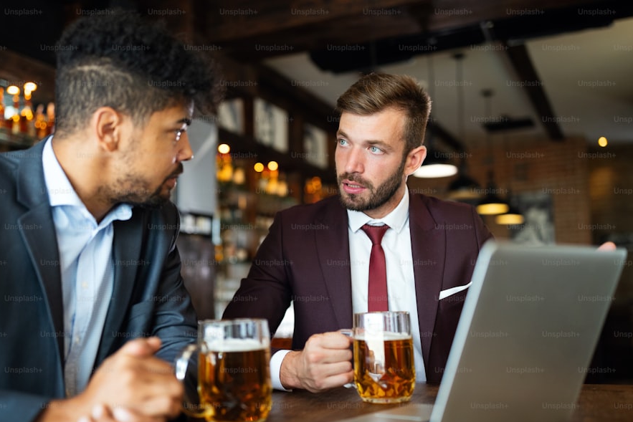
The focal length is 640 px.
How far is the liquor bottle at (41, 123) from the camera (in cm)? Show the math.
Edge pixels: (40, 103), (40, 140)
Real span ≈ 22.5 cm
Span in pixels = 140 − 103 = 37 px
Distance = focal length × real span ÷ span in pixels = 640 × 22.5 ÷ 37 = 389.2 cm
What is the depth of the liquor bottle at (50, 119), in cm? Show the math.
Edge pixels: (50, 102), (50, 134)
Real span ≈ 20.0 cm
Span in pixels = 134 − 102 = 32 px
Distance = focal length × real span ÷ span in pixels = 640 × 20.0 ÷ 32 = 400.0 cm
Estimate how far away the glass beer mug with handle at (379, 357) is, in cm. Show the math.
Edge pixels: (383, 311), (383, 403)
Real span ≈ 17.4 cm
Span in pixels = 403 − 311 = 92 px
Distance = focal length × real span ÷ span in pixels = 640 × 17.4 ÷ 92 = 121.0 cm
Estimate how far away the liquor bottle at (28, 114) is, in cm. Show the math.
Edge pixels: (23, 92), (27, 136)
Real span ≈ 26.9 cm
Span in pixels = √((27 − 23)² + (136 − 92)²) = 44 px
Distance = focal length × real span ÷ span in pixels = 640 × 26.9 ÷ 44 = 391.3 cm
